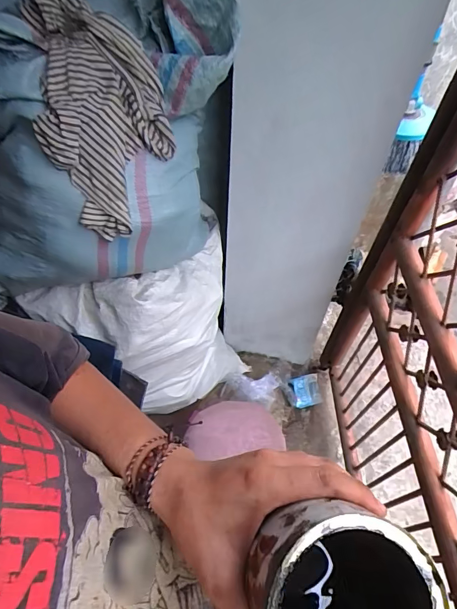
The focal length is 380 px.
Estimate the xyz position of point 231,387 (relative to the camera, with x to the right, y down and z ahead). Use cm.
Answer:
(1.1, 30.5, 139.5)

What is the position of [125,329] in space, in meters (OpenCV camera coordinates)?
(-0.229, 0.056, 0.836)

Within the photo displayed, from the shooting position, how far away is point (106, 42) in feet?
2.134

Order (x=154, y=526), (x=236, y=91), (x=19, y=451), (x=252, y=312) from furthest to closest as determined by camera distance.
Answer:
(x=252, y=312)
(x=236, y=91)
(x=154, y=526)
(x=19, y=451)

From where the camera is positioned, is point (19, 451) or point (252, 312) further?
point (252, 312)

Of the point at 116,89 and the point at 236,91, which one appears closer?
the point at 116,89

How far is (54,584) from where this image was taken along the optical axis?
0.185 metres

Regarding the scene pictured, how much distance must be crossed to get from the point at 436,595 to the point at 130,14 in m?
0.911

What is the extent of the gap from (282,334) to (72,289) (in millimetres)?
773

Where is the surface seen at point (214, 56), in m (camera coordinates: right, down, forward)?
(-0.025, -0.418, 0.643)

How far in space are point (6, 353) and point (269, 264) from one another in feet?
3.123

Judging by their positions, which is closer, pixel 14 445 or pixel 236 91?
pixel 14 445

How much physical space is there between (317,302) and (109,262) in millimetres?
712

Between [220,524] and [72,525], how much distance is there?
0.089m

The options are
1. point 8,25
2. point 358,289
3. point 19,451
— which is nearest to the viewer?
point 19,451

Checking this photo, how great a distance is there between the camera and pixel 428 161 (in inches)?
31.87

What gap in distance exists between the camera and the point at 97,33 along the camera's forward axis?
657 mm

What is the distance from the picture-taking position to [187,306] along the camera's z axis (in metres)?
0.883

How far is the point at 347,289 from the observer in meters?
1.186

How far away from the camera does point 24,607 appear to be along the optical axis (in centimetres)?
16.9

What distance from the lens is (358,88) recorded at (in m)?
0.771

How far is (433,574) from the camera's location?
0.211 meters

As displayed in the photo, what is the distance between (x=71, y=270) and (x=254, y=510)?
659 millimetres
